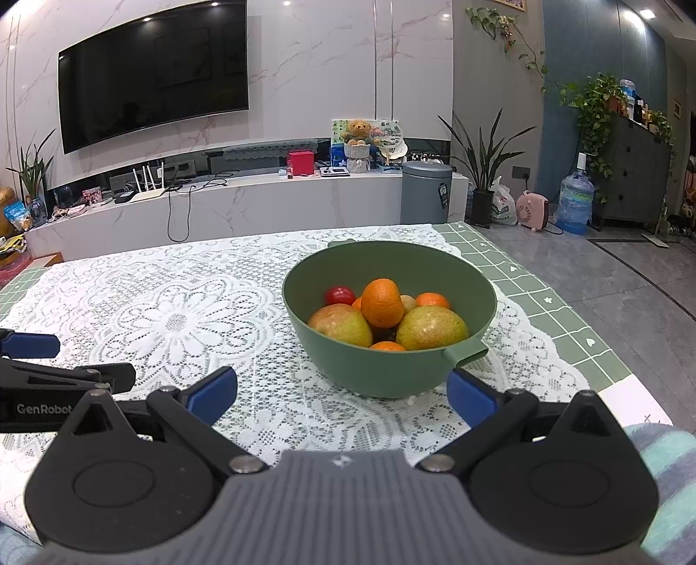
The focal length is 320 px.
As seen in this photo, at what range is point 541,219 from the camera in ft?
5.898

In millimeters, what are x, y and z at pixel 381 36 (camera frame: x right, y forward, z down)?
(215, 1422, -1459)

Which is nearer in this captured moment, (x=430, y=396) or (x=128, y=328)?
(x=430, y=396)

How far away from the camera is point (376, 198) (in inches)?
65.67

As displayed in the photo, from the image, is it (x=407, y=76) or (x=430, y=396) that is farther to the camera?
(x=407, y=76)

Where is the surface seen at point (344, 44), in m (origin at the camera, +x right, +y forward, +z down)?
(0.005, 1.427, -1.378)

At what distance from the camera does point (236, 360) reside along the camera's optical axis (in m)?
0.325

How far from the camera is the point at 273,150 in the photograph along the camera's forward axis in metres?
1.718

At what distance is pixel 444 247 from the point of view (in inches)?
22.28

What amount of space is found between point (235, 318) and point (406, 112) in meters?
1.778

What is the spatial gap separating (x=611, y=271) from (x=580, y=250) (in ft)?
0.931

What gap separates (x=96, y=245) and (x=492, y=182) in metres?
2.408

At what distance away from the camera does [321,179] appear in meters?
1.574

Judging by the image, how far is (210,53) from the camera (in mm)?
1249

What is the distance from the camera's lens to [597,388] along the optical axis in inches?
10.26

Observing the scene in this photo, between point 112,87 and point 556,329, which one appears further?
point 112,87

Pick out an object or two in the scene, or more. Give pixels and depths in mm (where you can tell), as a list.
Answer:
- grey bin [424, 191]: 1452 mm
- red fruit [340, 295]
- white lace cloth [174, 321]
- low marble shelf [261, 204]: 1582 mm
- green bowl [391, 369]: 227 mm
- green checked table [565, 313]: 384 mm

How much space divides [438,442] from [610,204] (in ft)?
9.042
